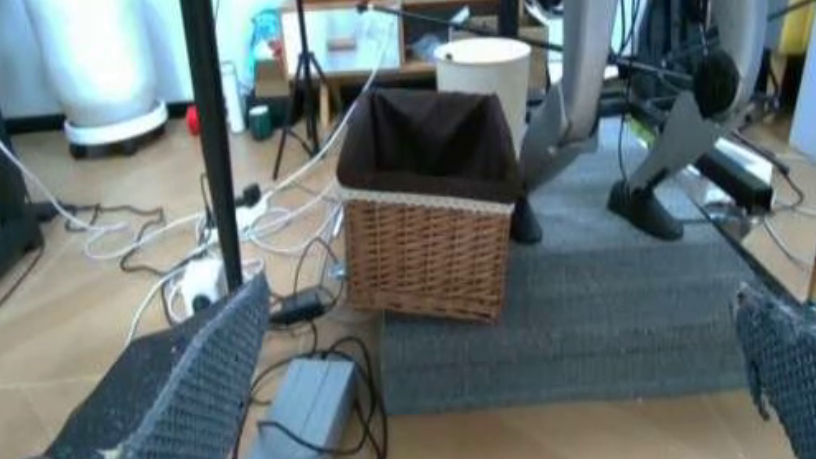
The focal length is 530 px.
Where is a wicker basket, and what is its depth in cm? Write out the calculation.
Pixel: (426, 256)
Opposite edges: (346, 248), (505, 263)
Size in pixels = √((505 - 346)² + (263 - 248)²) = 160 px
True size ≈ 28.7 cm
Depth = focal length · true size / size in pixels = 530 · 28.7 / 160 = 95.1 cm
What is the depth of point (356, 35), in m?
2.16
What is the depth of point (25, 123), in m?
2.48
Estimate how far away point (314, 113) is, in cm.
222.1
